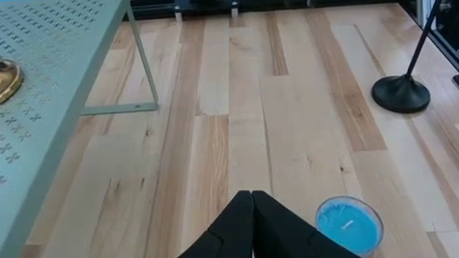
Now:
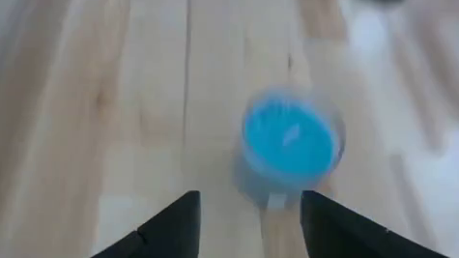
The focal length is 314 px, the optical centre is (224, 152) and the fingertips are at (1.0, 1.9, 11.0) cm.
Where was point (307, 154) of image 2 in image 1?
[360, 237]
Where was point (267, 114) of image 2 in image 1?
[330, 213]
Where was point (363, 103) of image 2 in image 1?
[401, 196]
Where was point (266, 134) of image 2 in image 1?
[331, 225]
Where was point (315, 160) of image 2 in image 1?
[366, 240]
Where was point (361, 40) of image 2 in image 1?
[394, 147]
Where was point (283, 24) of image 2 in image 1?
[333, 142]
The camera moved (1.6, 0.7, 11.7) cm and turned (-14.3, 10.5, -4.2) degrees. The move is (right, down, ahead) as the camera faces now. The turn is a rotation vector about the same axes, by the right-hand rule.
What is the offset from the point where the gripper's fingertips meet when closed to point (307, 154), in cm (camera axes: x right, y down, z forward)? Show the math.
Same point in image 1: (360, 237)
Lens distortion: small, but there's too little parallax to triangulate reliably
Estimated depth ≈ 16.1 cm
Right of the camera = (x - centre x) × depth / focal length = (307 - 224) × 16.1 / 314 = 4.3 cm
Down from the camera = (y - centre y) × depth / focal length = (154 - 152) × 16.1 / 314 = 0.1 cm
From the fingertips = (right, down, depth) - fingertips = (4.3, 0.1, 16.1) - (1.0, 1.9, 11.0) = (3.3, -1.8, 5.1) cm
Between the fingers? no
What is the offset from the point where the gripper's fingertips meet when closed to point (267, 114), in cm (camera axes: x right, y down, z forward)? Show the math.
Same point in image 1: (330, 213)
Lens distortion: small
With the camera's turn undone = (330, 213) rotated by (14.3, -10.5, 4.2) degrees = (266, 138)
Parallax in y = 138 - 114 = 24 px
Pixels from centre = 138 - 152 = -14 px
Depth = (focal length × move down - pixels from centre × move ahead) / parallax = (314 × 0.7 - (-14) × 11.7) / 24 = (219.8 - (-163.8)) / 24 = 383.6 / 24 = 16.0 cm
Right of the camera = (x - centre x) × depth / focal length = (267 - 224) × 16.0 / 314 = 2.2 cm
Down from the camera = (y - centre y) × depth / focal length = (114 - 152) × 16.0 / 314 = -1.9 cm
From the fingertips = (right, down, depth) - fingertips = (2.2, -1.9, 16.0) - (1.0, 1.9, 11.0) = (1.2, -3.8, 5.0) cm
Between the fingers? no
